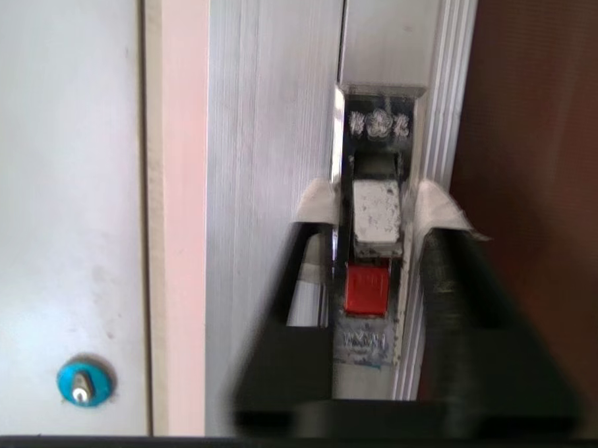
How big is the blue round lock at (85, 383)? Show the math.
True span ≈ 3.2 cm
Endpoints: (57, 383), (113, 383)
Span in the image = 113 − 57 = 56 px
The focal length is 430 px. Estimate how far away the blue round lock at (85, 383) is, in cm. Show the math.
Depth = focal length × true span ÷ span in the image = 430 × 3.2 ÷ 56 = 24.6 cm
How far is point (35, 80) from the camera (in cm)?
20.2
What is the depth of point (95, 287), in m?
0.231
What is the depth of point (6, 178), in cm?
21.5
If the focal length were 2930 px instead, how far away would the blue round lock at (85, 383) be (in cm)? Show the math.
Depth = focal length × true span ÷ span in the image = 2930 × 3.2 ÷ 56 = 167.4 cm
